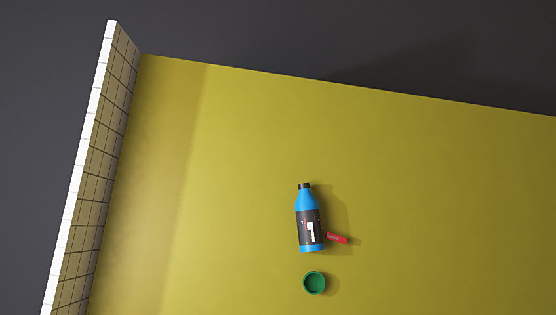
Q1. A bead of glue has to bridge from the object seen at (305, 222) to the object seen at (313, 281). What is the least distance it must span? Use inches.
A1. 1.9 inches

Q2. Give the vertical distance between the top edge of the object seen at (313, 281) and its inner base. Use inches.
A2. 0.9 inches

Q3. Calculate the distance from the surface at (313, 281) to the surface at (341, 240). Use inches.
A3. 4.8 inches

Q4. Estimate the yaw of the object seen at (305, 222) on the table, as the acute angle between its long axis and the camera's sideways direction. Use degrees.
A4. 83°

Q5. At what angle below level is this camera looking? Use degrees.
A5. 81°

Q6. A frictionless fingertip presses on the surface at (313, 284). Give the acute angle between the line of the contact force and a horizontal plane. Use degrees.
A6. 90°

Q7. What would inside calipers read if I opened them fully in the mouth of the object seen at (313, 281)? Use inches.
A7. 1.9 inches

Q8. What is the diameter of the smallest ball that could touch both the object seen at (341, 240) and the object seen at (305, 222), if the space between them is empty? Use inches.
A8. 0.3 inches

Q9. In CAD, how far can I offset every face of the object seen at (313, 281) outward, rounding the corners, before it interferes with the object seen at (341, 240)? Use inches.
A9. 3.3 inches

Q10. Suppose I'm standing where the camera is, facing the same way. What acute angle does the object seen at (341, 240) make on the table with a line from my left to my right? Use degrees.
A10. 19°

